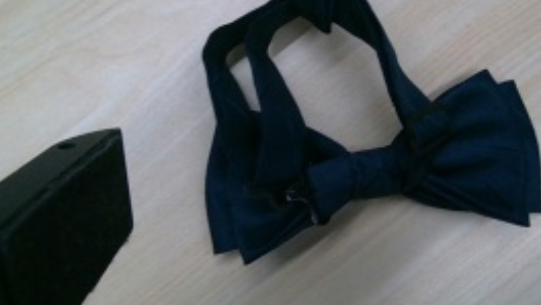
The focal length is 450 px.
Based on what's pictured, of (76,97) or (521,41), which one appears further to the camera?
(76,97)

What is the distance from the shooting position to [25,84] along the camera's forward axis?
0.183 meters

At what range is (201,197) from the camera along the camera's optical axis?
169 mm

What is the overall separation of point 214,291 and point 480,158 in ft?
0.346

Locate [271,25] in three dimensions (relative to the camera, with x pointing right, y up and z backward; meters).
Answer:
(0.001, 0.046, -0.161)

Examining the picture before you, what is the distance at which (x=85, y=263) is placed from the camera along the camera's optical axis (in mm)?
81

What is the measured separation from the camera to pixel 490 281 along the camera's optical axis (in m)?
0.150

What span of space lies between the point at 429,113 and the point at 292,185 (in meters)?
0.049

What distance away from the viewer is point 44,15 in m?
0.186

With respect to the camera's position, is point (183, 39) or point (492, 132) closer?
point (492, 132)

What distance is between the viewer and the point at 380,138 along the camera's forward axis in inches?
6.36

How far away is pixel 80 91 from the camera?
0.180m

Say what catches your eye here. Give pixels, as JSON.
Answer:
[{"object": "dark navy bow tie", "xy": [371, 166]}]

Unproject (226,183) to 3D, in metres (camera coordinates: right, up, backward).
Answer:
(-0.015, -0.011, -0.158)

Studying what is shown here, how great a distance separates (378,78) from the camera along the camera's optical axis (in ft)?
0.539

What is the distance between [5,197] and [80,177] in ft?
0.040

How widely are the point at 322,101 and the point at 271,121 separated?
34 millimetres
